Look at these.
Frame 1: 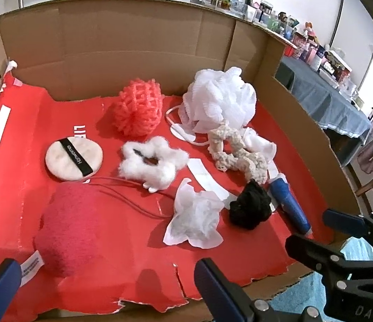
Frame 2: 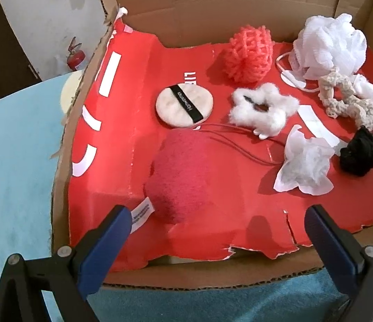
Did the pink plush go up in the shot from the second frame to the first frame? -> no
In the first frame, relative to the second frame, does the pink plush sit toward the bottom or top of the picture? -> bottom
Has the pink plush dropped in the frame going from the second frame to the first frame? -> yes
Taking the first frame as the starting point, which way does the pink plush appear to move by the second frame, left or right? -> right
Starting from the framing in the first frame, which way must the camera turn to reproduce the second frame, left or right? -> left
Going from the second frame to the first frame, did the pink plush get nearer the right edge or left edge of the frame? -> left edge
